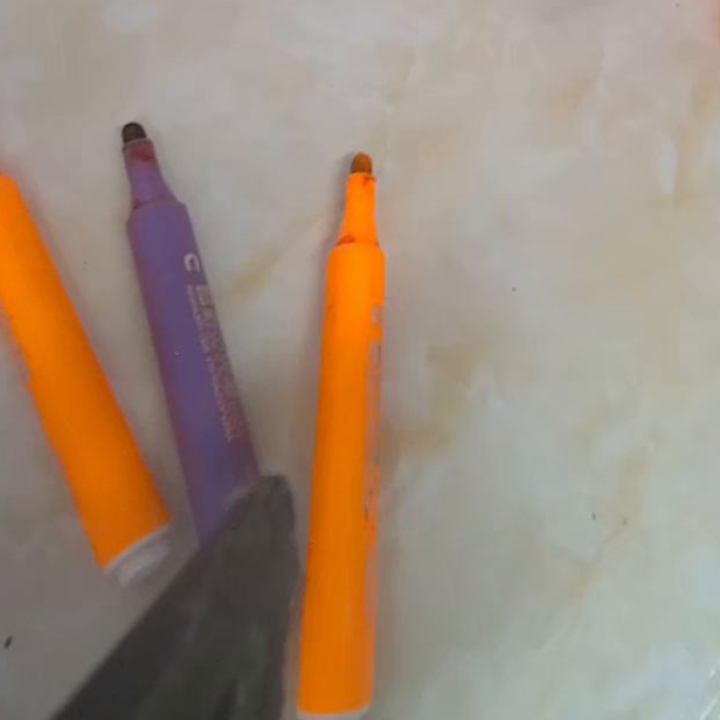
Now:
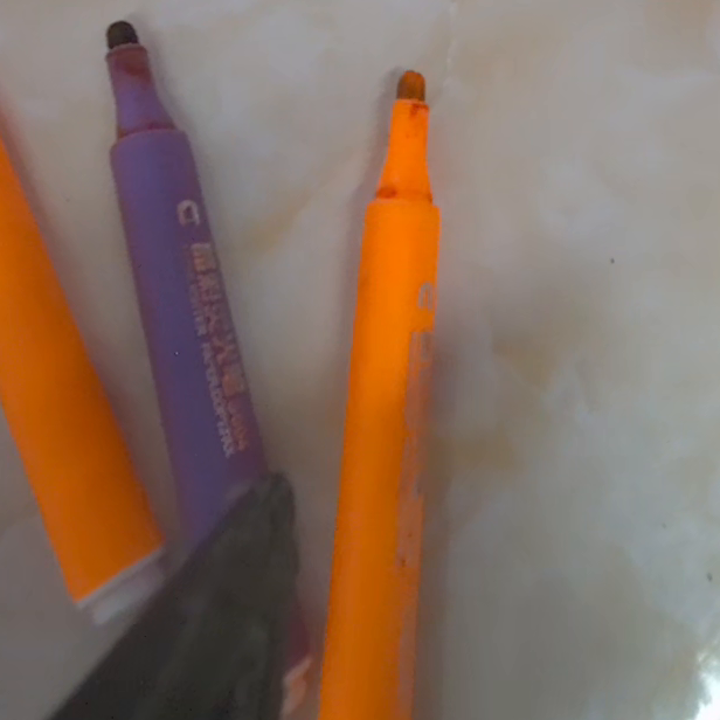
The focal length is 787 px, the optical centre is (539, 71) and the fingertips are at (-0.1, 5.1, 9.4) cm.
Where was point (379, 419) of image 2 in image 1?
[344, 411]
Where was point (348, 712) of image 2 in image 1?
[330, 628]
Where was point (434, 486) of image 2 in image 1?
[386, 464]
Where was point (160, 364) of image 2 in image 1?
[171, 379]
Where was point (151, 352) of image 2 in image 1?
[162, 372]
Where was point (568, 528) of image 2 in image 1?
[488, 488]
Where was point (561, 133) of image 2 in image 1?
[473, 197]
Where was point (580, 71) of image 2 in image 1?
[485, 152]
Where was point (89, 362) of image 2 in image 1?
[108, 386]
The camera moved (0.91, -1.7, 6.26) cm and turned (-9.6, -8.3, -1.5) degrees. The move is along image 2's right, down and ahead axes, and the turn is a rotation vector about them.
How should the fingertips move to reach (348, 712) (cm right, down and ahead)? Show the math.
Same point in image 1: (330, 628)
Lens distortion: small
Without the rotation = (330, 628) rotated by (9.6, 8.3, 1.5) degrees = (451, 435)
Parallax in y = 435 - 712 = -277 px
Pixels from centre = 435 - 71 = 364 px
Depth = (focal length × move down - pixels from centre × move ahead) / parallax = (787 × (-1.7) - 364 × 6.26) / (-277) = (-1337.9 - 2278.64) / (-277) = -3616.54 / (-277) = 13.1 cm
Right of the camera ≈ -3.2 cm
Down from the camera ≈ 10.0 cm
From the fingertips = (right, down, depth) - fingertips = (-3.2, 10.0, 13.1) - (-0.1, 5.1, 9.4) = (-3.1, 4.9, 3.7) cm
Would the fingertips close on that exact spot? no
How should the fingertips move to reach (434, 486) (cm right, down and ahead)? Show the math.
Same point in image 1: (386, 464)
Lens distortion: small
Without the rotation = (386, 464) rotated by (9.6, 8.3, 1.5) degrees = (500, 303)
Parallax in y = 303 - 486 = -183 px
Pixels from centre = 303 - 71 = 232 px
Depth = (focal length × move down - pixels from centre × move ahead) / parallax = (787 × (-1.7) - 232 × 6.26) / (-183) = (-1337.9 - 1452.32) / (-183) = -2790.22 / (-183) = 15.2 cm
Right of the camera ≈ -2.0 cm
Down from the camera ≈ 7.5 cm
From the fingertips = (right, down, depth) - fingertips = (-2.0, 7.5, 15.2) - (-0.1, 5.1, 9.4) = (-1.9, 2.4, 5.8) cm
Would the fingertips close on that exact spot? no
